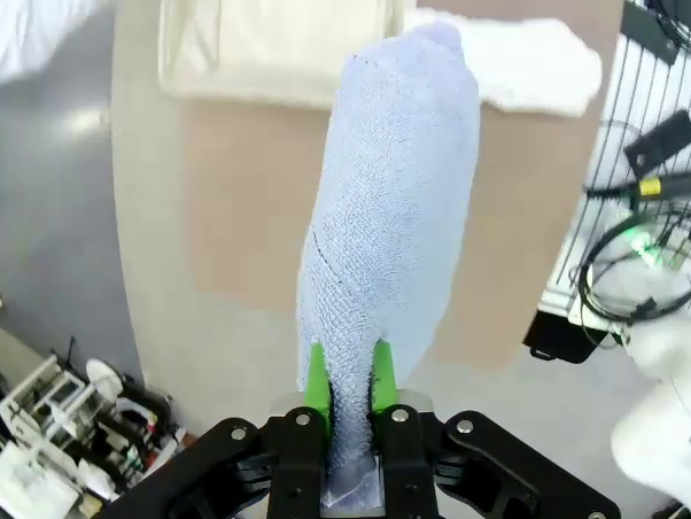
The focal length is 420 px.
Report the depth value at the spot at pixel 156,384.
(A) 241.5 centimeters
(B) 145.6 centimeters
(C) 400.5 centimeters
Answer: A
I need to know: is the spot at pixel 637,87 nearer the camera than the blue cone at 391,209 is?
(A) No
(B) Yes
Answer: A
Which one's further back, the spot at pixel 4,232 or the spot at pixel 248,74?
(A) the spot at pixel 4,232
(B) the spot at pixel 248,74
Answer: A
